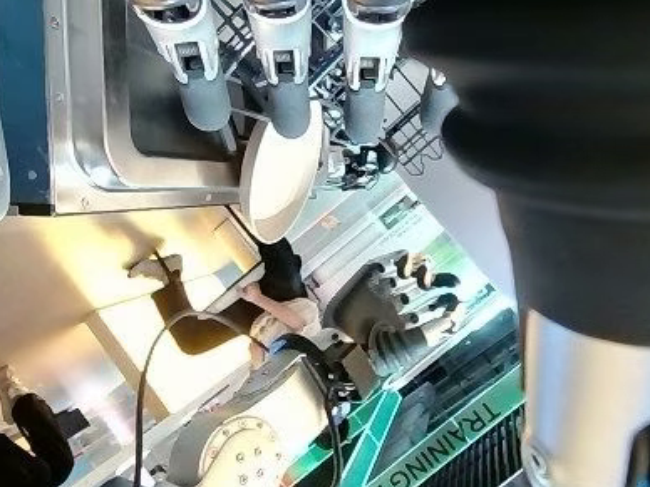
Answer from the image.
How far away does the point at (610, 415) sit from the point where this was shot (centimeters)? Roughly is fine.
9 centimeters
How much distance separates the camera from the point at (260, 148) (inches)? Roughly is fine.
24 inches
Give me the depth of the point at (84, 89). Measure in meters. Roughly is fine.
0.40 meters
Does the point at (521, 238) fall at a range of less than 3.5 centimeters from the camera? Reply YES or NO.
NO
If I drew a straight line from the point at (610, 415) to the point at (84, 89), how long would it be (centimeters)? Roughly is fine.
41 centimeters
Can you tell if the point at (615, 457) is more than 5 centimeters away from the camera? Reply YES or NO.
YES
